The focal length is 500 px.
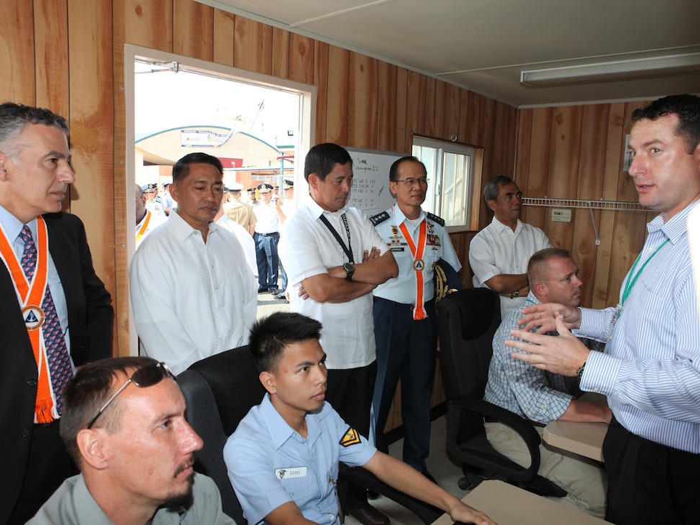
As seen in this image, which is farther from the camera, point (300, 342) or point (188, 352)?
point (188, 352)

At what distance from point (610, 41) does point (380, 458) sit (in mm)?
2739

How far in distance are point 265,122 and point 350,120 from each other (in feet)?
7.43

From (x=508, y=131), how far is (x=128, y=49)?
12.7 ft

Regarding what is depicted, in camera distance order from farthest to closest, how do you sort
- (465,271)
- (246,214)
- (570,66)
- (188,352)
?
1. (246,214)
2. (465,271)
3. (570,66)
4. (188,352)

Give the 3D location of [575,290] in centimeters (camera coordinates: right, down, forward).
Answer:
(105, 13, 240)

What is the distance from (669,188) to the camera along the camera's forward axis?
58.8 inches

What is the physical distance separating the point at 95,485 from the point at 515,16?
2.71 m

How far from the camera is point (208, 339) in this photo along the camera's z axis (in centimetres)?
215

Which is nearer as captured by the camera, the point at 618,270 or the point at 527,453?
the point at 527,453

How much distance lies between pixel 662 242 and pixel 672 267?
0.23 metres

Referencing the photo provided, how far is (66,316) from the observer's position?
170 centimetres

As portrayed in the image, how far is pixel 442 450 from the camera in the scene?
3.65 m

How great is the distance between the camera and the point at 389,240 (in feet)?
10.4

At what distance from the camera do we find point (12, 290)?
145 cm

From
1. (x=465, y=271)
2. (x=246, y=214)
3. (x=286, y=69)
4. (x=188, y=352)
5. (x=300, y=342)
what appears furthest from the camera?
(x=246, y=214)

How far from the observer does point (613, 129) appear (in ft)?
15.6

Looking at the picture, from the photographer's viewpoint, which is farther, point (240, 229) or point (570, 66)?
point (240, 229)

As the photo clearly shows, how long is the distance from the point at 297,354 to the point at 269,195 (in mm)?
7242

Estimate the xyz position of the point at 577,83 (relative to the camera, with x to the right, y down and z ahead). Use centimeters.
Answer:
(180, -142, 406)

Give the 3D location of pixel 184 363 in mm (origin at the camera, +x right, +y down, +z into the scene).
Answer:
(-686, 417, 2071)

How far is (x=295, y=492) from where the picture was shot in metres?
1.54

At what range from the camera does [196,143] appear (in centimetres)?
566
